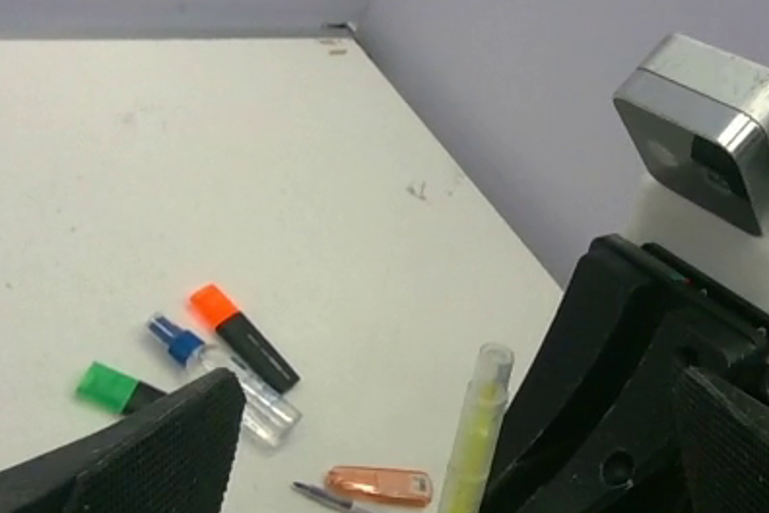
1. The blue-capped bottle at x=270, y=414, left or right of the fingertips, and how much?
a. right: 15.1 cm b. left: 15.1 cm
b. left: 15.1 cm
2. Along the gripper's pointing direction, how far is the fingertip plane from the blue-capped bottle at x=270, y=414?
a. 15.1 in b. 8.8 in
b. 8.8 in
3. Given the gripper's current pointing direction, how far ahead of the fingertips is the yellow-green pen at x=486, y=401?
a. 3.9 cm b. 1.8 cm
b. 1.8 cm
